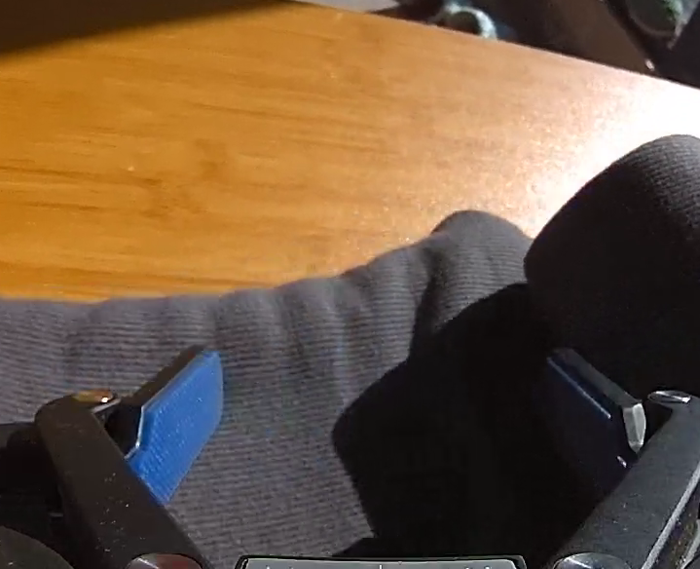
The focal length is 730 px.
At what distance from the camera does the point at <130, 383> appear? 0.168 metres
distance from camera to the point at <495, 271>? 0.226 metres
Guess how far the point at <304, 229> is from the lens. 0.241 metres
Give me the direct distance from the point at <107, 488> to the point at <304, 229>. 0.168 metres
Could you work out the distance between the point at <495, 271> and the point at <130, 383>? 0.117 metres
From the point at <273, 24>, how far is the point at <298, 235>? 0.133 metres
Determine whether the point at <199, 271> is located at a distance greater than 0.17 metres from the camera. yes
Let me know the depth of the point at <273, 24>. 0.320 metres
